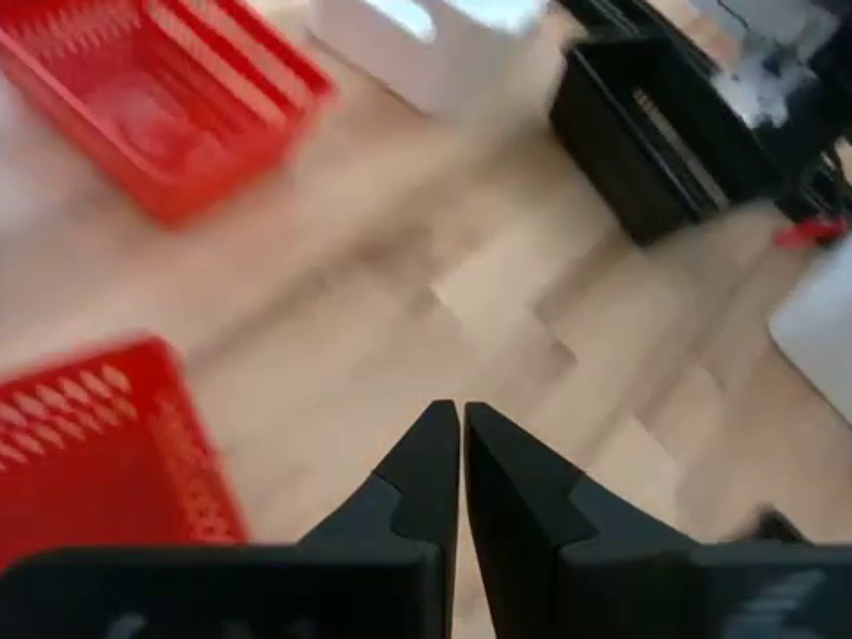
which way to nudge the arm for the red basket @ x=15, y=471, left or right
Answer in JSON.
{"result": "left"}
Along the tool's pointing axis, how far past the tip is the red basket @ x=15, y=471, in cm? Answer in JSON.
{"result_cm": 9.1}
